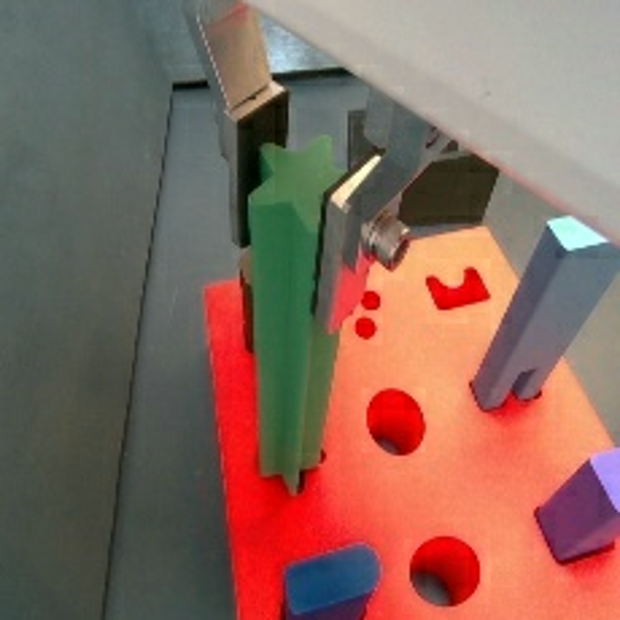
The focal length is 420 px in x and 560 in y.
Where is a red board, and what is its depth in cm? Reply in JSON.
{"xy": [475, 478], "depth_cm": 24.1}
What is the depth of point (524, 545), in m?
0.22
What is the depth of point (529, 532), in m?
0.23
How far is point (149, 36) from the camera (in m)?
0.53
